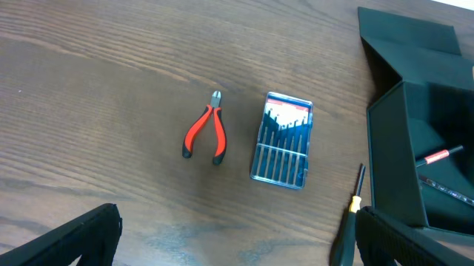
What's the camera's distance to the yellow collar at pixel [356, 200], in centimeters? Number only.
31.0
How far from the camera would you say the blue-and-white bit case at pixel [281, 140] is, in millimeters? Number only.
332
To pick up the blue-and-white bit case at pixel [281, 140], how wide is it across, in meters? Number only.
0.073
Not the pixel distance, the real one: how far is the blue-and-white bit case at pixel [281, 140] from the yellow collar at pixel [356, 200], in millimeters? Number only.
123
